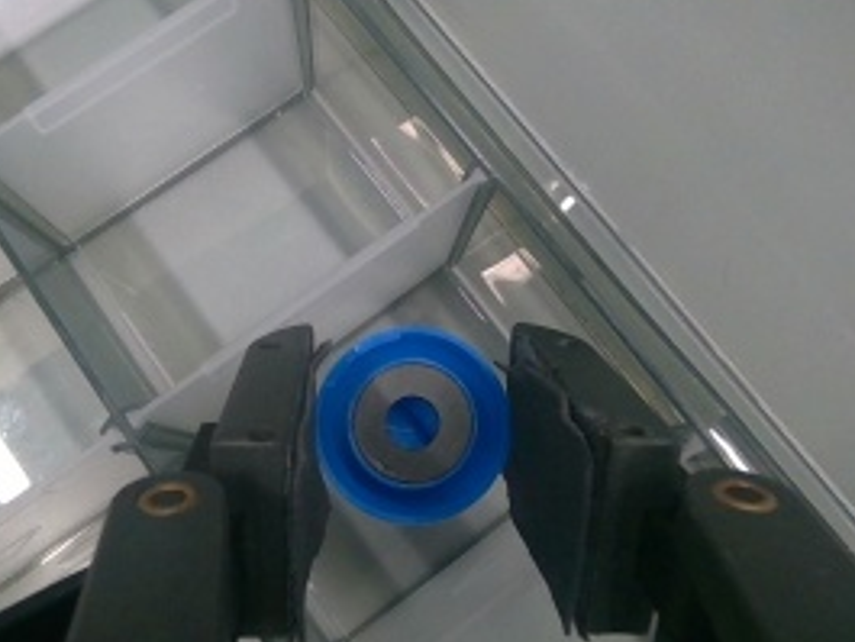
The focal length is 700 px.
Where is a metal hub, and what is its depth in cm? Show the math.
Position in the image: (411, 379)
Opposite edges: (386, 371), (440, 478)
Span in pixels = √((440 − 386)² + (478 − 371)²) = 120 px
Physical span ≈ 1.5 cm
Depth = focal length × physical span ÷ span in pixels = 700 × 1.5 ÷ 120 = 8.8 cm
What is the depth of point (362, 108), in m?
0.147
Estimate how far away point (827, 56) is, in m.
0.146
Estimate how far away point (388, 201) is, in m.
0.144
